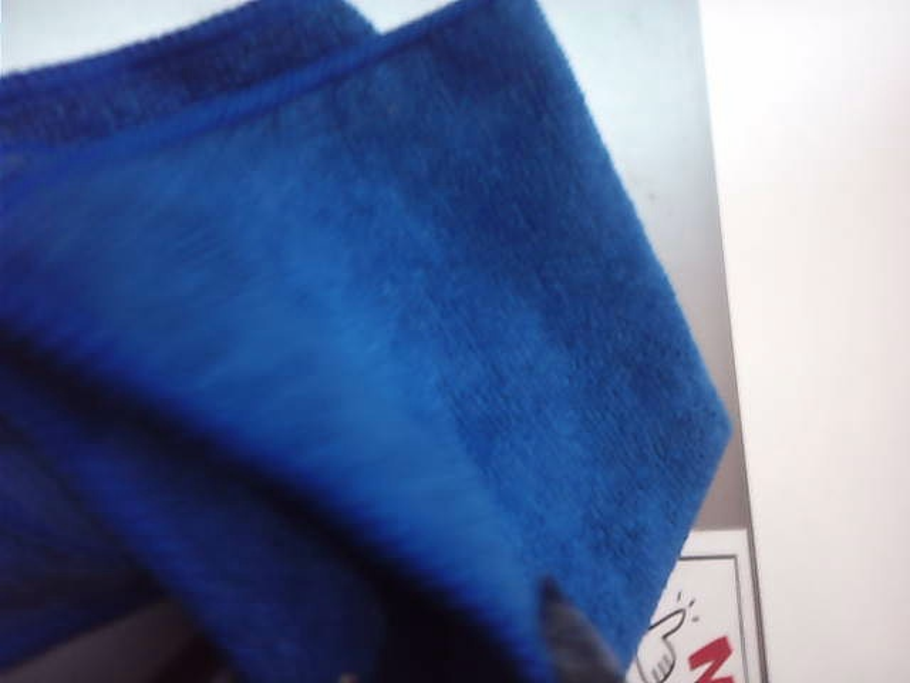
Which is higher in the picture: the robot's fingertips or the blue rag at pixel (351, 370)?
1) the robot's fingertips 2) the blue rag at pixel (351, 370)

2)

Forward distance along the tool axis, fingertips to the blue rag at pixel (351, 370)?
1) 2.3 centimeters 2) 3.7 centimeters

2)

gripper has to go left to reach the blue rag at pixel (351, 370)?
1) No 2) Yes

2)

